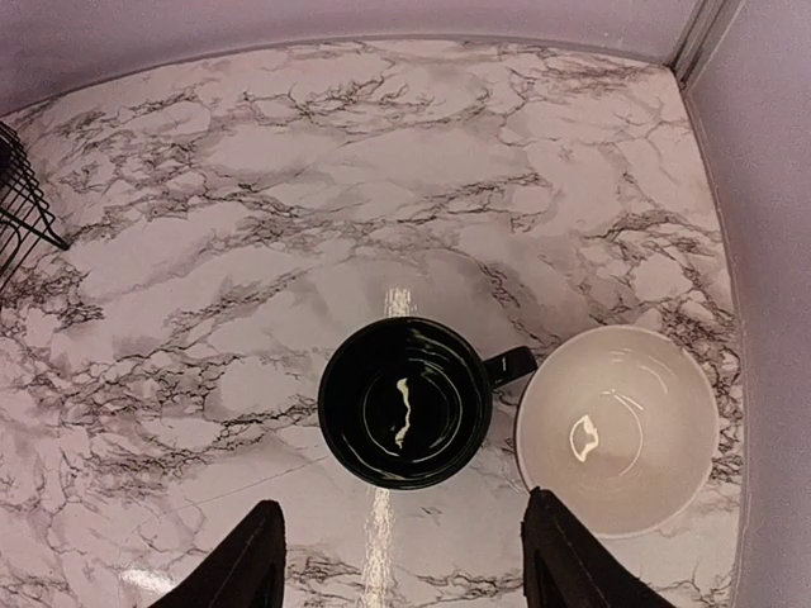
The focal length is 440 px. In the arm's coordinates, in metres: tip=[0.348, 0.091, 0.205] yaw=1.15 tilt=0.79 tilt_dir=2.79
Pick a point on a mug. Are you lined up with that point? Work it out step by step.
Mug: at (407, 386)
Going straight down, the gripper lands at: (413, 482)
Offset right in the image ≈ -0.006 m
Offset up in the image ≈ 0.059 m
Image right, in the arm's axes = (cos(yaw), sin(yaw)) = (cos(1.15), sin(1.15)) = (0.408, 0.913)
Image up, in the arm's axes = (-sin(yaw), cos(yaw)) = (-0.913, 0.408)
Move = offset right × image right + offset up × image up = -0.006 × (0.408, 0.913) + 0.059 × (-0.913, 0.408) = (-0.056, 0.019) m
Target = tip + move = (0.348, 0.091) + (-0.056, 0.019) = (0.292, 0.110) m
Length of the move = √((-0.056)² + 0.019²) = 0.059 m
Lined up (within 0.02 m)? 0.059 ≥ 0.02, so no
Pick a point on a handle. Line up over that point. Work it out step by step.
Handle: at (513, 364)
Going straight down, the gripper lands at: (413, 482)
Offset right in the image ≈ 0.054 m
Offset up in the image ≈ 0.059 m
Image right, in the arm's axes = (cos(yaw), sin(yaw)) = (cos(1.15), sin(1.15)) = (0.408, 0.913)
Image up, in the arm's axes = (-sin(yaw), cos(yaw)) = (-0.913, 0.408)
Move = offset right × image right + offset up × image up = 0.054 × (0.408, 0.913) + 0.059 × (-0.913, 0.408) = (-0.032, 0.073) m
Target = tip + move = (0.348, 0.091) + (-0.032, 0.073) = (0.316, 0.164) m
Length of the move = √((-0.032)² + 0.073²) = 0.080 m
Already lined up (within 0.02 m)? 0.080 ≥ 0.02, so no
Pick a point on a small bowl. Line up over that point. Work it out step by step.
Small bowl: at (617, 418)
Going straight down, the gripper lands at: (413, 482)
Offset right in the image ≈ 0.130 m
Offset up in the image ≈ 0.026 m
Image right, in the arm's axes = (cos(yaw), sin(yaw)) = (cos(1.15), sin(1.15)) = (0.408, 0.913)
Image up, in the arm's axes = (-sin(yaw), cos(yaw)) = (-0.913, 0.408)
Move = offset right × image right + offset up × image up = 0.130 × (0.408, 0.913) + 0.026 × (-0.913, 0.408) = (0.029, 0.129) m
Target = tip + move = (0.348, 0.091) + (0.029, 0.129) = (0.377, 0.220) m
Length of the move = √(0.029² + 0.129²) = 0.132 m
Already lined up (within 0.02 m)? 0.132 ≥ 0.02, so no
